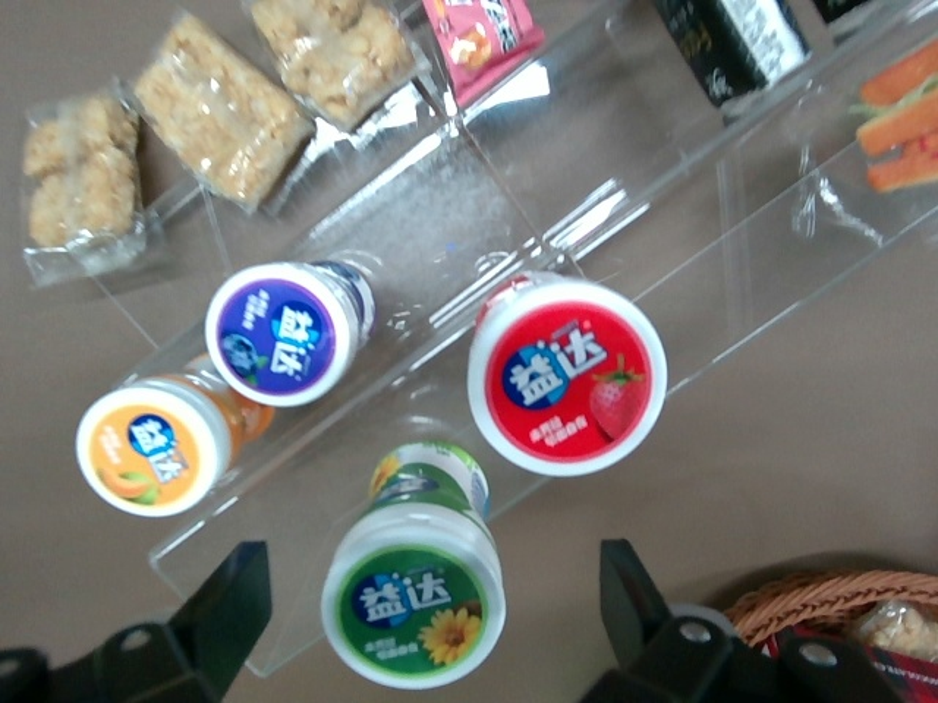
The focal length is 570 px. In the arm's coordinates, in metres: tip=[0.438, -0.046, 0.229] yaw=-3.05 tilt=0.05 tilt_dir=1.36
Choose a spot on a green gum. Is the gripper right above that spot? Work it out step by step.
Green gum: pixel (415, 592)
Going straight down, the gripper lands at: (443, 522)
Error right in the picture ≈ -0.008 m
Error up in the picture ≈ -0.018 m
Picture right, in the arm's axes = (cos(yaw), sin(yaw)) = (cos(-3.05), sin(-3.05)) = (-0.996, -0.091)
Picture up, in the arm's axes = (-sin(yaw), cos(yaw)) = (0.091, -0.996)
Move = error right · picture right + error up · picture up = -0.008 · (-0.996, -0.091) + (-0.018) · (0.091, -0.996) = (0.006, 0.019) m
Goal = tip + move = (0.438, -0.046) + (0.006, 0.019) = (0.444, -0.027) m
Length of the move = √(0.006² + 0.019²) = 0.01992 m
Lined up (within 0.02 m)? 0.01992 < 0.02, so yes
